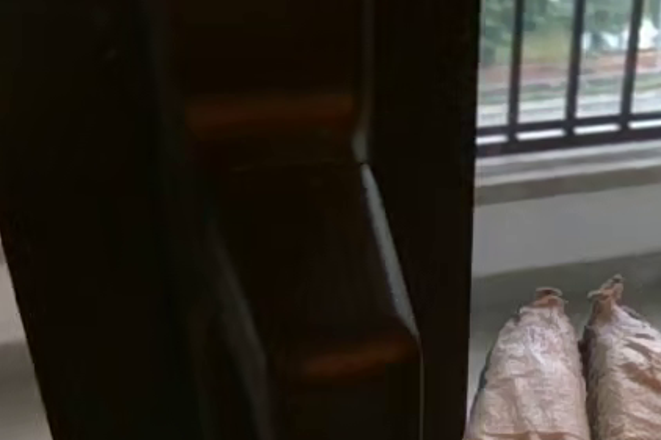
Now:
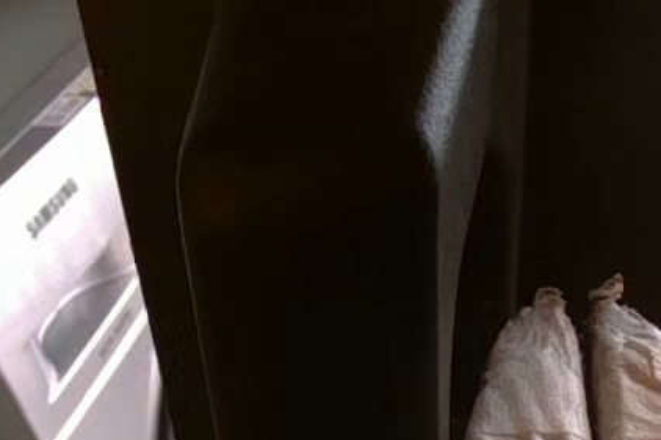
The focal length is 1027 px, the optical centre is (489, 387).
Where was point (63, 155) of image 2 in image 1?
out of view
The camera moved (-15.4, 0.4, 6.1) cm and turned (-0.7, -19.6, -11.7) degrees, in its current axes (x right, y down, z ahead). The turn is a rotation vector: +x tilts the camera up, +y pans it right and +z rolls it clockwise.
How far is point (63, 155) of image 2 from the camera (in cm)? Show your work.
Same point in image 1: out of view, so can't triangulate
Depth by eye ~ 62.7 cm
